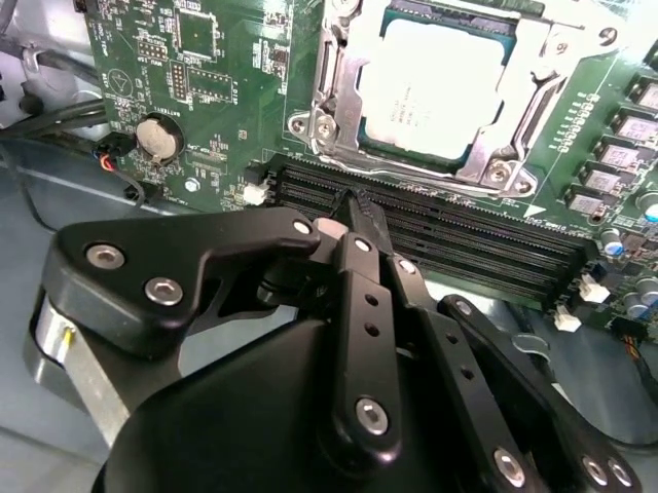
I want the depth gap: how far behind pixel (152,332) is pixel (35,160) (cm)? Answer in a sentence.
Answer: Pixel (35,160) is 16.2 cm farther back.
